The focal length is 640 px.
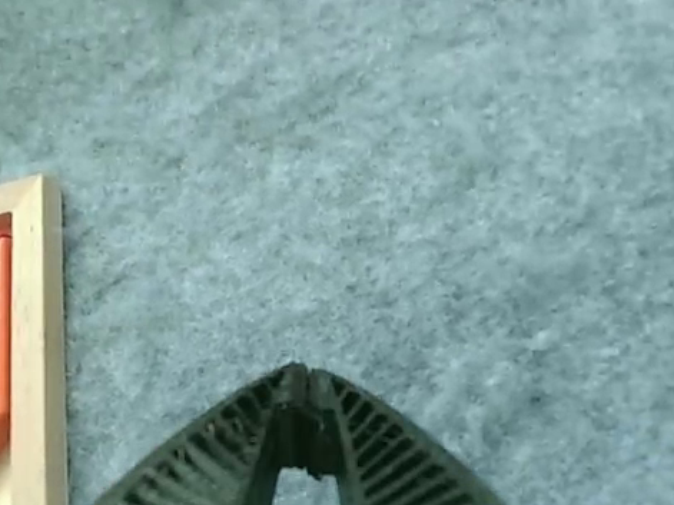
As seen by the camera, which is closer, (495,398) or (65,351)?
(495,398)

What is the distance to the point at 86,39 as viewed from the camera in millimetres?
203

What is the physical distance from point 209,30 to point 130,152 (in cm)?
4.4

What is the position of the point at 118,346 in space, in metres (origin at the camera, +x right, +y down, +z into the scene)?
(-0.056, 0.024, 0.166)

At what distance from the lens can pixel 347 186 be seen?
167mm

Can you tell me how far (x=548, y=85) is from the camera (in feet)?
0.540

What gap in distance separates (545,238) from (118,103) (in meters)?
0.128

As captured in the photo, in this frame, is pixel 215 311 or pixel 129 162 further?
pixel 129 162

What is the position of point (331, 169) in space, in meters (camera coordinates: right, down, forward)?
(-0.002, -0.022, 0.170)

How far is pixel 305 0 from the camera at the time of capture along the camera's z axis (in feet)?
0.627

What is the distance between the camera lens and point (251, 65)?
0.617ft

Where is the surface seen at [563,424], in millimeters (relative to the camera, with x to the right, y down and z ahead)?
(49, 37, 139)

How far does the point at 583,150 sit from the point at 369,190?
0.174 ft

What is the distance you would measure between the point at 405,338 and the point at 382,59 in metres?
0.079

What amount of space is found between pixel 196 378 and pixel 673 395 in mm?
108

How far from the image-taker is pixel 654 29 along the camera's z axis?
16.3 centimetres

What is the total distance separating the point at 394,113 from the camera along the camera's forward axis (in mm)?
172

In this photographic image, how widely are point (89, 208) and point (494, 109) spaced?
115 mm

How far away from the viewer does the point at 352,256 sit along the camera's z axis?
16.0 cm

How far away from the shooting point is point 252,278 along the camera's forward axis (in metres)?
0.164

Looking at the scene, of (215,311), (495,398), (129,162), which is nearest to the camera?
(495,398)

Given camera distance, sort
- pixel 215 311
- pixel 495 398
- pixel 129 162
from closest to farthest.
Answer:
pixel 495 398 → pixel 215 311 → pixel 129 162
